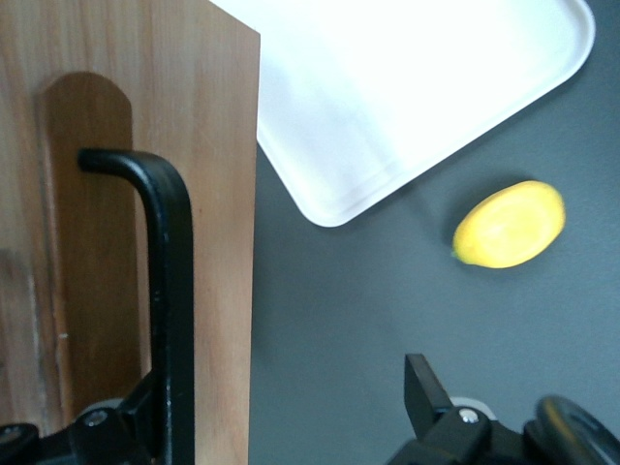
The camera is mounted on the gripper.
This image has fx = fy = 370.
distance camera to the point at <309, 362>: 41.1 centimeters
distance camera to the black bar handle near <164, 291>: 11.0 centimeters
distance camera to the point at <111, 161>: 11.4 centimeters
